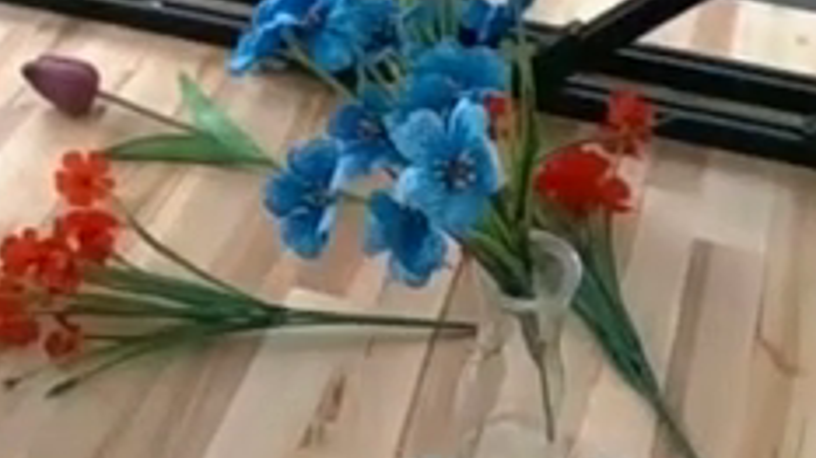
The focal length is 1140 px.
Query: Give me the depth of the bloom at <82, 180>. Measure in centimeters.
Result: 69 centimeters
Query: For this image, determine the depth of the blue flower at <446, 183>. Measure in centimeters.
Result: 32 centimeters
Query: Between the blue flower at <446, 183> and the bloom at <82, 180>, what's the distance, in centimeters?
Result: 43 centimeters
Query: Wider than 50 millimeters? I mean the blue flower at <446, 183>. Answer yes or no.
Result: no
